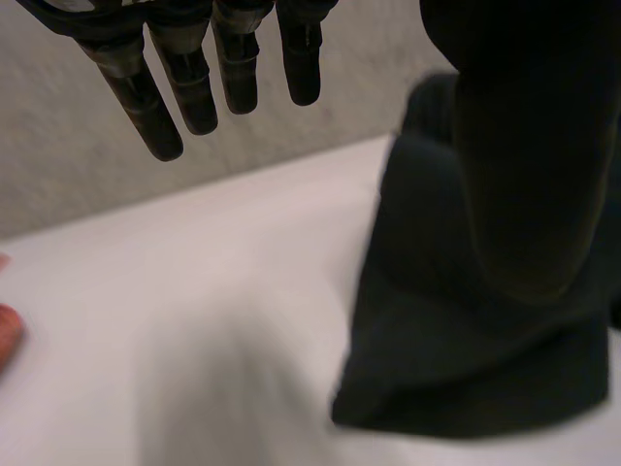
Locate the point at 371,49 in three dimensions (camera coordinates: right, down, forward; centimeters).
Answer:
(11.9, -37.4, 75.6)

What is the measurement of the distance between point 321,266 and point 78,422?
21.3cm

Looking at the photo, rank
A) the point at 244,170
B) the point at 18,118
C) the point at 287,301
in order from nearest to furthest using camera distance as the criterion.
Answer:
1. the point at 287,301
2. the point at 18,118
3. the point at 244,170

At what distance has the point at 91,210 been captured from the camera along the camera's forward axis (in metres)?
0.634

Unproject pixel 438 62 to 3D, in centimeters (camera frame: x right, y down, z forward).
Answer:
(27.9, -38.3, 83.4)

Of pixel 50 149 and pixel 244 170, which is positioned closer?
pixel 50 149

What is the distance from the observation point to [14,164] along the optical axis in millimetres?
568

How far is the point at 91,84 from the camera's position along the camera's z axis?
577mm

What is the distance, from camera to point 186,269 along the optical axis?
0.390 meters

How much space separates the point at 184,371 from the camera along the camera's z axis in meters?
0.257

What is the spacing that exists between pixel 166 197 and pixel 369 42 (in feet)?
1.614

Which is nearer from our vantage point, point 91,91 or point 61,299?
point 61,299

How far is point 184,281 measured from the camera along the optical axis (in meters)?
0.370

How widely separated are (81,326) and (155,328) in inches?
2.93

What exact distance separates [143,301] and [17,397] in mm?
112

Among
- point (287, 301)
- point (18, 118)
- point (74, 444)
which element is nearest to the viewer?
point (74, 444)

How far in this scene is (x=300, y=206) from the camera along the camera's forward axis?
1.639 feet

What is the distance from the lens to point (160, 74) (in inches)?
23.98

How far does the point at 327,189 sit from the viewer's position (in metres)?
0.544

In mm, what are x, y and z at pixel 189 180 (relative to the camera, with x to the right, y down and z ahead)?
(-220, -102, 688)

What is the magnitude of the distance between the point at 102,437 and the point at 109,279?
21.6 cm

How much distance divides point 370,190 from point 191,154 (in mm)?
344

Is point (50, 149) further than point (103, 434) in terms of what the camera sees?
Yes
